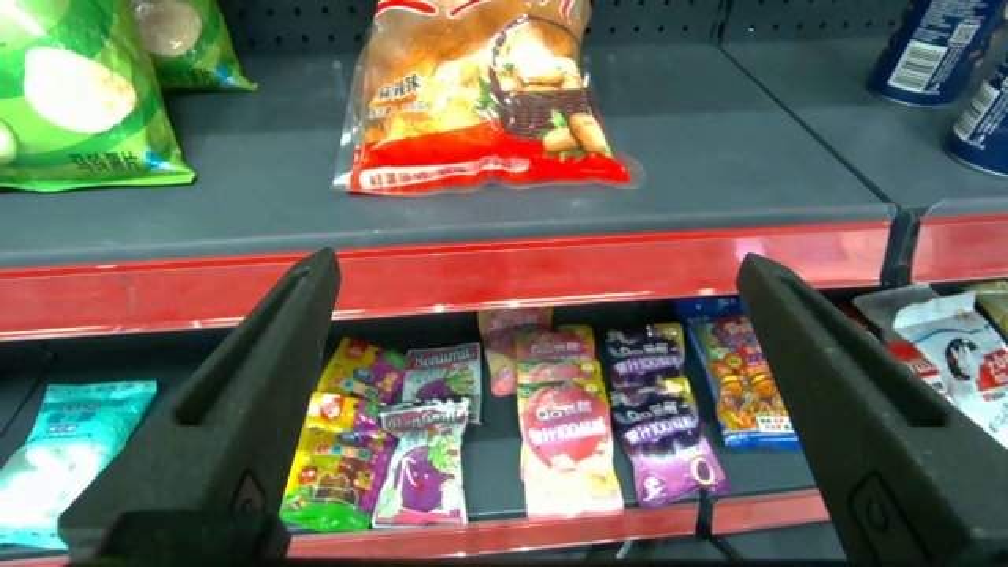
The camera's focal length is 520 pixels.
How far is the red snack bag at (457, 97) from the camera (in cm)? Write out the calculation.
Real span ≈ 15.1 cm
Endpoints: (352, 97), (588, 97)
Span in the image = 588 - 352 = 236 px
Depth = focal length · real span / span in the image = 520 · 15.1 / 236 = 33.3 cm
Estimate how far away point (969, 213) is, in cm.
32.0
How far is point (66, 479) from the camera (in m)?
0.70
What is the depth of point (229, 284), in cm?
29.2
